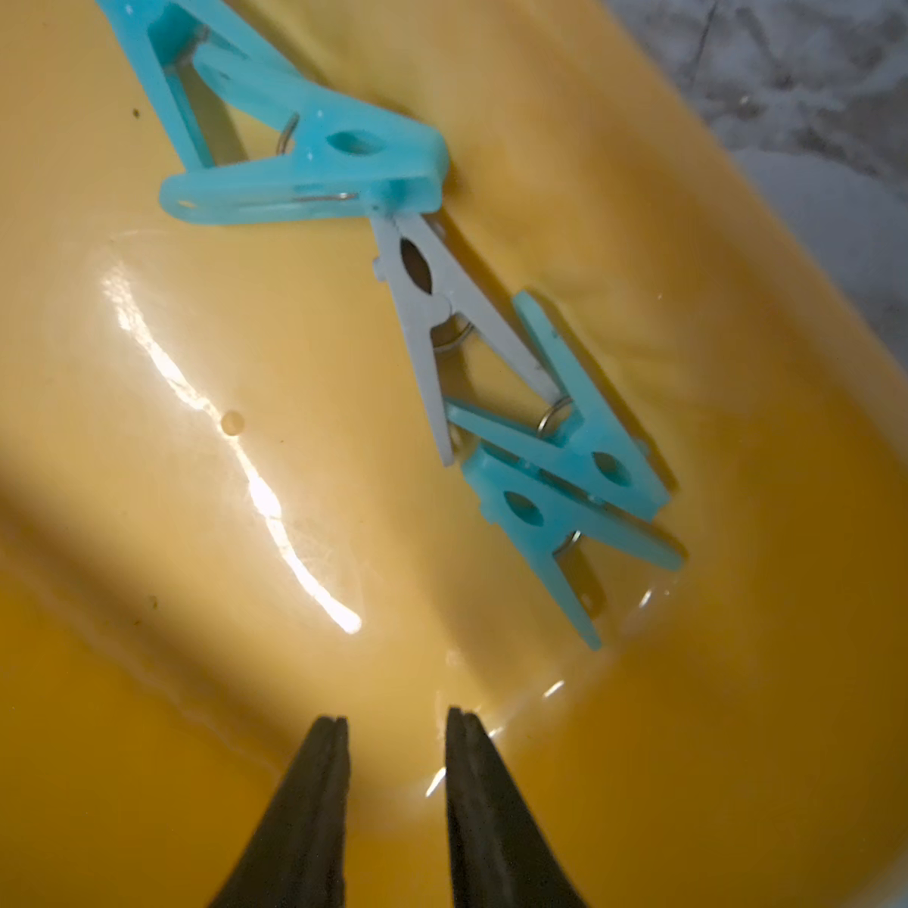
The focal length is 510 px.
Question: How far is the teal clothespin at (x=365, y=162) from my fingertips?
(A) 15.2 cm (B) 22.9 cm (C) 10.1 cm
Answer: (C)

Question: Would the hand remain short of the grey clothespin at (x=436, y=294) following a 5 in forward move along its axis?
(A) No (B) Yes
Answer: (A)

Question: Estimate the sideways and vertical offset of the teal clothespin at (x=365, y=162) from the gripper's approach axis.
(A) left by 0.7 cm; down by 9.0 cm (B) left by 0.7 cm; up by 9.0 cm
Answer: (B)

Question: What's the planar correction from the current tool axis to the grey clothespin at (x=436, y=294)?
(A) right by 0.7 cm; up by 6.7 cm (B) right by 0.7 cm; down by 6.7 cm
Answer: (A)

